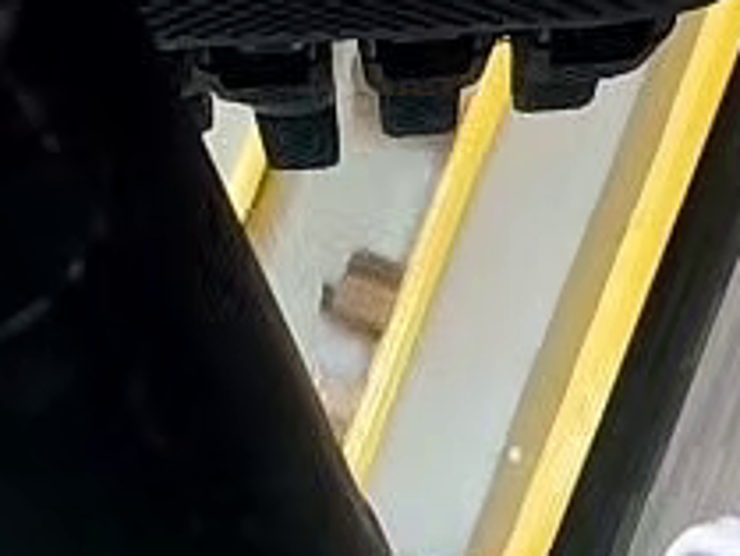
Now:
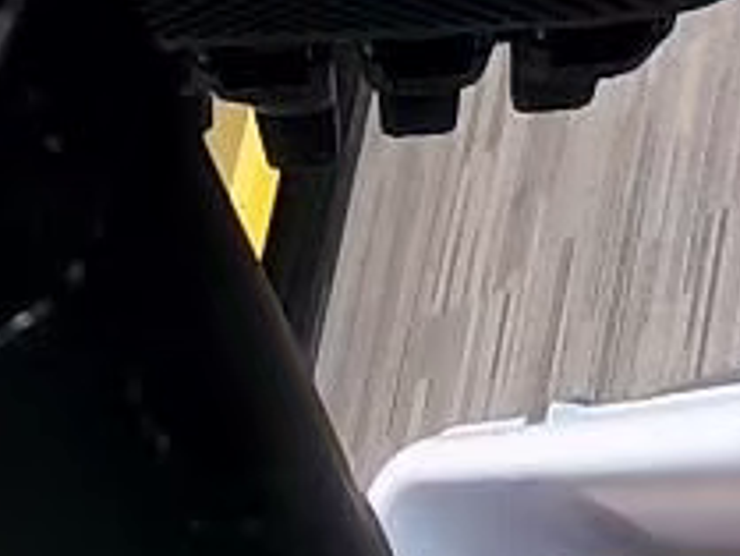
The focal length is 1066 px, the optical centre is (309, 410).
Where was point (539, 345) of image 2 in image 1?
out of view
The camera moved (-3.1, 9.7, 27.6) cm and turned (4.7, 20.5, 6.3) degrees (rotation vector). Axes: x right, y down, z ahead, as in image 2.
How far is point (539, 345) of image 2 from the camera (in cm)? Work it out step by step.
Same point in image 1: out of view, so can't triangulate
Estimated depth ~ 118.3 cm
